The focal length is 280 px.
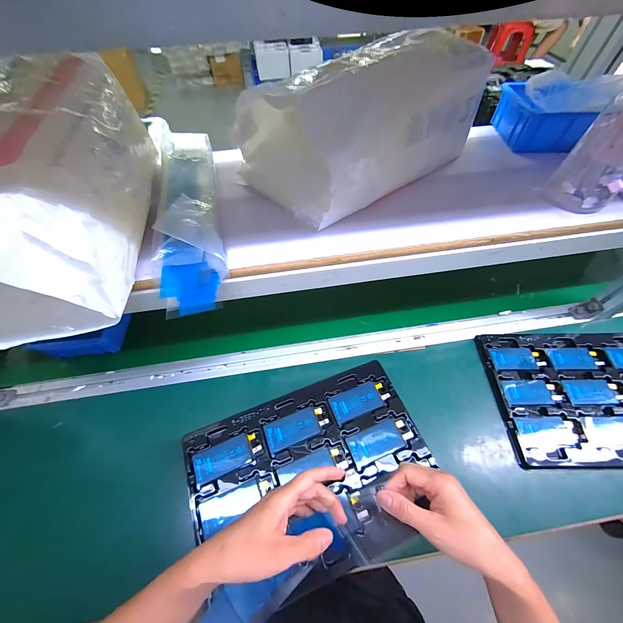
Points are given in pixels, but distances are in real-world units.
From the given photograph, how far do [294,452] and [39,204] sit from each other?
0.402 metres

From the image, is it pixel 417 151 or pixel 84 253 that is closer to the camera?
pixel 84 253

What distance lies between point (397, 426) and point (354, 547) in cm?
16.3

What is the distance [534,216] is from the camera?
397 millimetres

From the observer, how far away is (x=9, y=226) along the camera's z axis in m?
0.225

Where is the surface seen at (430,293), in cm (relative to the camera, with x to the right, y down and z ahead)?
(30.7, -4.6, 72.2)

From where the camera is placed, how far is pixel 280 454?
409 mm

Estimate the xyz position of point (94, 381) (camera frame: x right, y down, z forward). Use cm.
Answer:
(-39.7, 12.7, 51.3)

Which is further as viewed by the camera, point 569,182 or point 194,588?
point 569,182

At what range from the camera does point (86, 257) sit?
0.869 feet

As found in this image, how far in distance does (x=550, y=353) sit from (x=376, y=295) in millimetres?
385

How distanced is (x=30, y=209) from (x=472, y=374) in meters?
0.637

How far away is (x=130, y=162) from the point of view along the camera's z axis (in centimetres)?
35.2

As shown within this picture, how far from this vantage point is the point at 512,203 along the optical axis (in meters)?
0.418

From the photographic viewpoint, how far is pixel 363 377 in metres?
0.467

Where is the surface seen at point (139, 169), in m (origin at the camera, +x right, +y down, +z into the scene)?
(-0.228, -0.188, 0.370)

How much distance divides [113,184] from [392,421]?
489 millimetres

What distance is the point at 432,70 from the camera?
1.088ft

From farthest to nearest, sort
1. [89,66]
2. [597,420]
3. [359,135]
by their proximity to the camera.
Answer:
[597,420]
[89,66]
[359,135]

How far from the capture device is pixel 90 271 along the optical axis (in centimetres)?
26.6

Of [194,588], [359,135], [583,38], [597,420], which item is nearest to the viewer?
[194,588]

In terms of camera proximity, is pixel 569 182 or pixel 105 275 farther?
pixel 569 182

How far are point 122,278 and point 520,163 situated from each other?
2.024 ft
